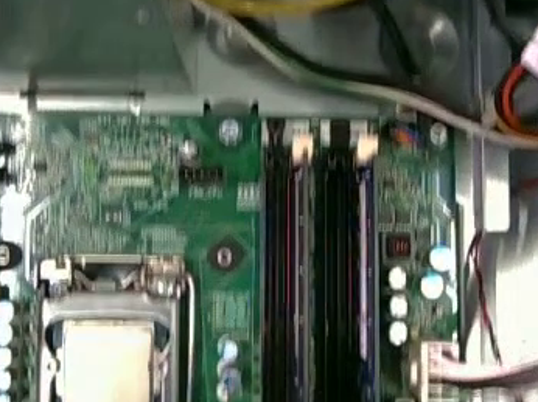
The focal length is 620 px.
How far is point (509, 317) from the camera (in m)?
0.227
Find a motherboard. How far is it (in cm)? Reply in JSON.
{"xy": [52, 320], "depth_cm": 20.3}
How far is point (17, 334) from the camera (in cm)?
20.3
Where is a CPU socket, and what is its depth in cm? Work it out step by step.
Pixel: (108, 396)
Endpoints: (39, 374), (178, 374)
Span in pixels = 178 − 39 = 139 px
Actual span ≈ 4.5 cm
Distance = focal length × actual span ÷ span in pixels = 620 × 4.5 ÷ 139 = 20.1 cm
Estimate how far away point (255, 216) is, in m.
0.213
